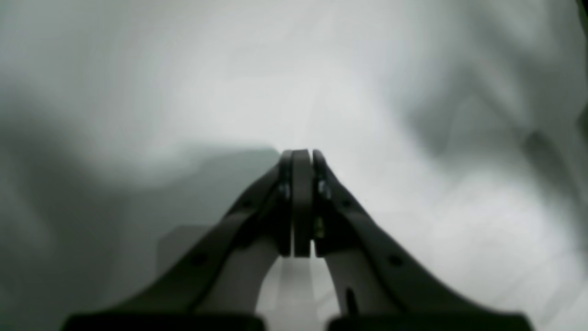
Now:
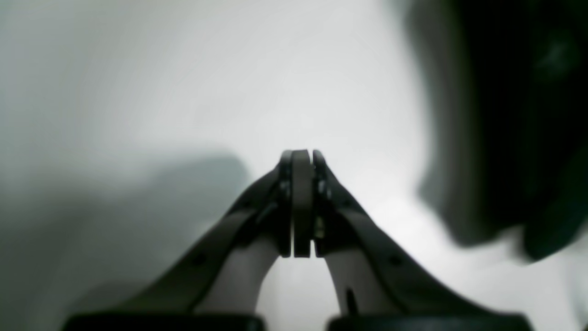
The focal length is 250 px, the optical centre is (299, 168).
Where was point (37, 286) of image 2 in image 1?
[149, 221]
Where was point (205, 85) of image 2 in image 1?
[287, 18]
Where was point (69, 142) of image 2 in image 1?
[162, 88]
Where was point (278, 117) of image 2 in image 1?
[369, 50]
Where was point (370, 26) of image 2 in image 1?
out of view
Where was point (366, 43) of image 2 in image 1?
out of view
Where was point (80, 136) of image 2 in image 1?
[170, 81]
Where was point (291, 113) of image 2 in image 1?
[384, 44]
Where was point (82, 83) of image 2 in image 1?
[167, 26]
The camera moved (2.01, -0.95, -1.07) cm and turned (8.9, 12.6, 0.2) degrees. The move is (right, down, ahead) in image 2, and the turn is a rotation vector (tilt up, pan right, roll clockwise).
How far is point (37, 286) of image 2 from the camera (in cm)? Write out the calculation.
In image 1: (149, 221)
Lens distortion: too large to triangulate
Depth by eye ~ 12.6 cm
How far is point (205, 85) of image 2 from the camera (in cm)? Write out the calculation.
In image 1: (287, 18)
Lens distortion: small
Without the rotation = (287, 18) rotated by (-8.9, -12.6, -0.2) degrees = (233, 63)
Parallax in x = 233 - 205 = 28 px
Pixels from centre = 233 - 299 = -66 px
Depth = (focal length * move right - pixels from centre * move ahead) / parallax = (250 * 2.01 - (-66) * (-1.07)) / 28 = (502.5 - 70.62) / 28 = 431.88 / 28 = 15.4 cm
